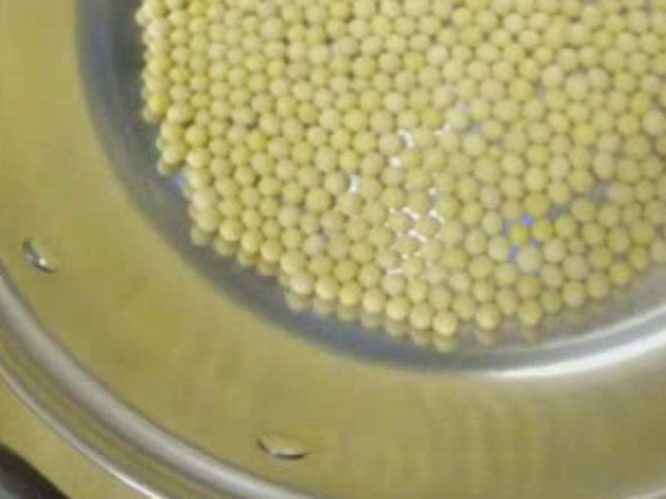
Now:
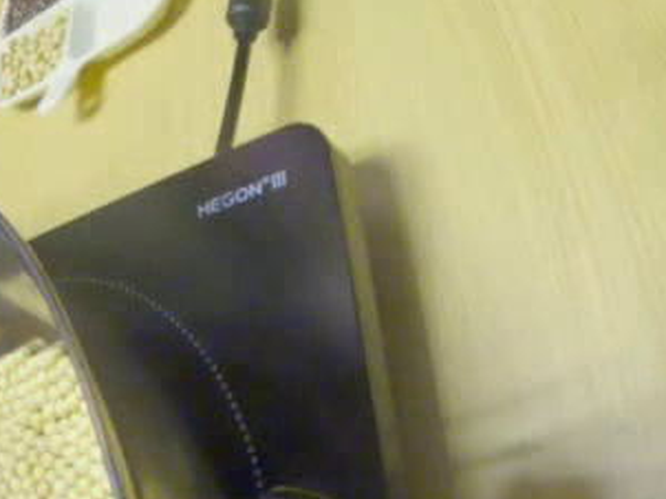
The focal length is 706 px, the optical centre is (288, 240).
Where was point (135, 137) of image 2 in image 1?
out of view
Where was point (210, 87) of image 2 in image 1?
out of view
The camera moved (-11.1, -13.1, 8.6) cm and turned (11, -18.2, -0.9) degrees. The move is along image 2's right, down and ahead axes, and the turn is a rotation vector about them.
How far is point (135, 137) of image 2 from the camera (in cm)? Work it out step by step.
Same point in image 1: out of view, so can't triangulate
Estimated depth ≈ 36.0 cm
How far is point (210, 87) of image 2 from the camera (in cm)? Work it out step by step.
Same point in image 1: out of view, so can't triangulate
Estimated depth ≈ 34.1 cm
